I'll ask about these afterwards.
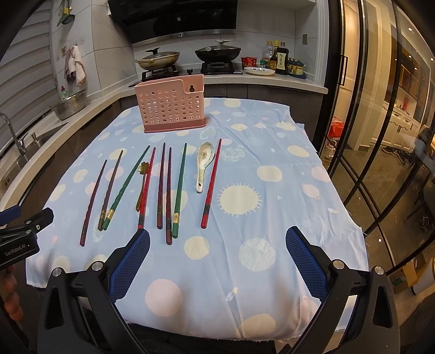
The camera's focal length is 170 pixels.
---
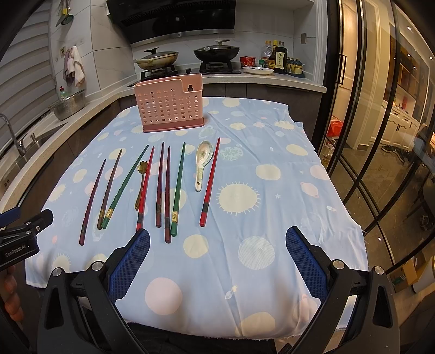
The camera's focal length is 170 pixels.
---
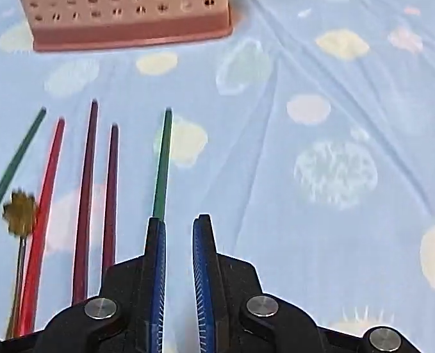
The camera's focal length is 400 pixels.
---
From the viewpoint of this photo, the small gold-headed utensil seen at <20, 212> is 0.211 metres away.
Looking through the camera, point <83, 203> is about 0.221 metres away.
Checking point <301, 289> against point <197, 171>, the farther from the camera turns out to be point <197, 171>.
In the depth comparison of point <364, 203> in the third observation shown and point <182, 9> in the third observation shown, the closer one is point <364, 203> in the third observation shown.
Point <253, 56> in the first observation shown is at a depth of 1.132 metres.
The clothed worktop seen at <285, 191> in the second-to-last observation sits 0.277 metres from the camera.
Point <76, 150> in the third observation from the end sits 0.553 metres from the camera.
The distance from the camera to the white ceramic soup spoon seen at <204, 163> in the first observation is 0.333 metres.
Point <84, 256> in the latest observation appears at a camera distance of 0.200 metres.
